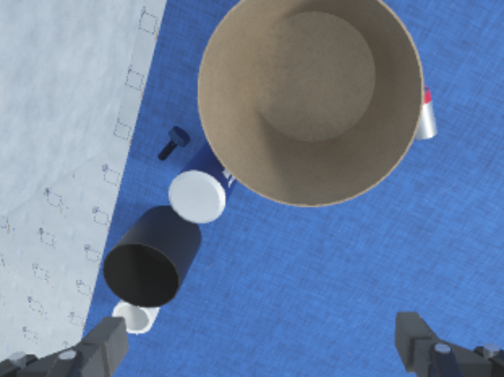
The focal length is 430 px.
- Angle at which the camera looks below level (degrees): 66 degrees
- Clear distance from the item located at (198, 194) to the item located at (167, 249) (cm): 7 cm
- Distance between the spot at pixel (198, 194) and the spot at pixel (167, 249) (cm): 11 cm
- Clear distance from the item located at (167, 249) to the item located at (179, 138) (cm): 6 cm
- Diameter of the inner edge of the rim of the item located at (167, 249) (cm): 8 cm
